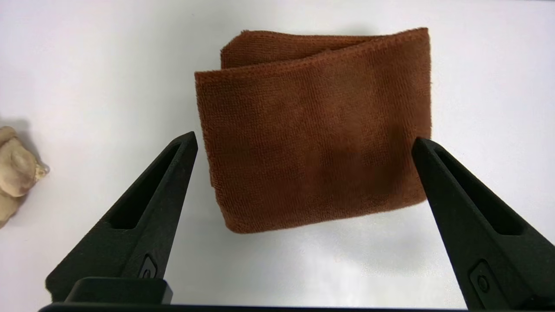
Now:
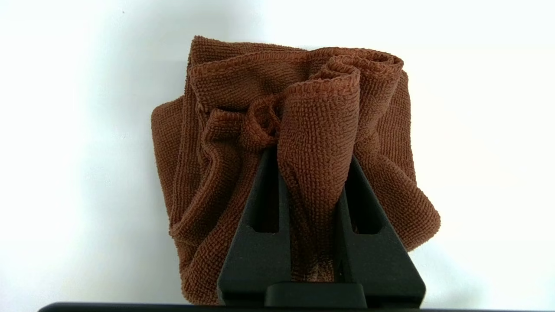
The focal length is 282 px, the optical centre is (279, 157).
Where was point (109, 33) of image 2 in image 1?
[191, 46]
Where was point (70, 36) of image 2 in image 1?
[163, 47]
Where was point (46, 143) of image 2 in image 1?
[141, 124]
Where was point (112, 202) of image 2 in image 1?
hidden
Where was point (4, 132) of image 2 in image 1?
[113, 115]
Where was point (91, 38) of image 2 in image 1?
[178, 49]
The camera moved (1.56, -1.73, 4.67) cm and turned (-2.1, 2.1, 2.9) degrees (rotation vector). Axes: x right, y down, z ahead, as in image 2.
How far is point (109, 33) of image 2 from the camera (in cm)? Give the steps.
In image 1: (191, 46)
Lens distortion: small
Corrected for the turn = (191, 46) rotated by (2.1, -2.1, -2.9) degrees = (172, 37)
Parallax in x = 172 - 109 = 63 px
Pixels from centre = 172 - 279 = -107 px
Depth = (focal length * move right - pixels from centre * move ahead) / parallax = (282 * 1.56 - (-107) * 4.67) / 63 = (439.92 - (-499.69)) / 63 = 939.61 / 63 = 14.9 cm
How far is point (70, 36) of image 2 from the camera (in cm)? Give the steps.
In image 1: (163, 47)
Lens distortion: small
Corrected for the turn = (163, 47) rotated by (2.1, -2.1, -2.9) degrees = (143, 39)
Parallax in x = 143 - 70 = 73 px
Pixels from centre = 143 - 279 = -136 px
Depth = (focal length * move right - pixels from centre * move ahead) / parallax = (282 * 1.56 - (-136) * 4.67) / 73 = (439.92 - (-635.12)) / 73 = 1075.04 / 73 = 14.7 cm
